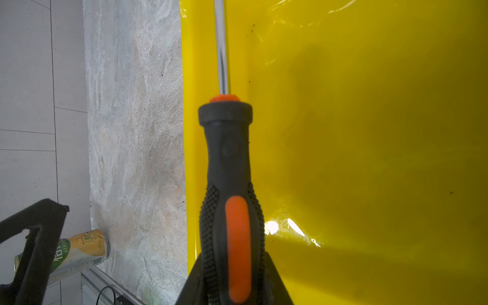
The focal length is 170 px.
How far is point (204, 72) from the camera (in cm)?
13.2
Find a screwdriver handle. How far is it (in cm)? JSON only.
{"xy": [231, 214], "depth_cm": 6.6}
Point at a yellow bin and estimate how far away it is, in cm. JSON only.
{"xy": [361, 79], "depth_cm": 11.6}
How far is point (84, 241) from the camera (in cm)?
34.5
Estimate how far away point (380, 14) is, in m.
0.11
